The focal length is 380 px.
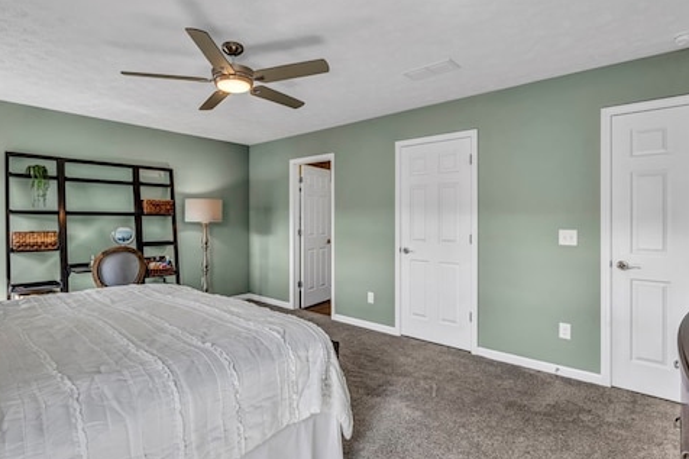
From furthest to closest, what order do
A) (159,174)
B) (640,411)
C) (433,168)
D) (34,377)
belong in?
(159,174) > (433,168) > (640,411) > (34,377)

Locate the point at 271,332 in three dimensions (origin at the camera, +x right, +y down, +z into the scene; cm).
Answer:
(-34, 47, 173)

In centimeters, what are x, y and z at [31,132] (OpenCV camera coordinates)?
(-322, -100, 373)

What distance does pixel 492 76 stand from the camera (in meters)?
3.10

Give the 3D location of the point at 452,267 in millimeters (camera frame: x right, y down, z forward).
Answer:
(1061, 369, 3794)

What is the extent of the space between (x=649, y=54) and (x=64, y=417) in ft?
12.5

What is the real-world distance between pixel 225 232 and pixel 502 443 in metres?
4.35

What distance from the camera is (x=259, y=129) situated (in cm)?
475

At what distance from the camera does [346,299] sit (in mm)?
4672

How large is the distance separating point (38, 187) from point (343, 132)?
3316mm

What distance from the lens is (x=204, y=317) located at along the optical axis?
196cm

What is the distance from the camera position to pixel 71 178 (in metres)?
3.94

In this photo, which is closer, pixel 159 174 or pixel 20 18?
pixel 20 18

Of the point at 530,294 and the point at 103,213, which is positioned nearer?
the point at 530,294

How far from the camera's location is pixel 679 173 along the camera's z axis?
8.77 feet

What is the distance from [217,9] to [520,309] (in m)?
3.24

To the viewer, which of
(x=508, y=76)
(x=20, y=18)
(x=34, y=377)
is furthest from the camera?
(x=508, y=76)

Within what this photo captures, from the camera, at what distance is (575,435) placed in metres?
2.32

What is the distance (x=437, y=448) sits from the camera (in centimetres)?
216

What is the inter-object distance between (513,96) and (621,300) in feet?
6.08

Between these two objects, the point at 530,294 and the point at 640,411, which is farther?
the point at 530,294

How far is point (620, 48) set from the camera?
2622mm

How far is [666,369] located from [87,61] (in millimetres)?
4714
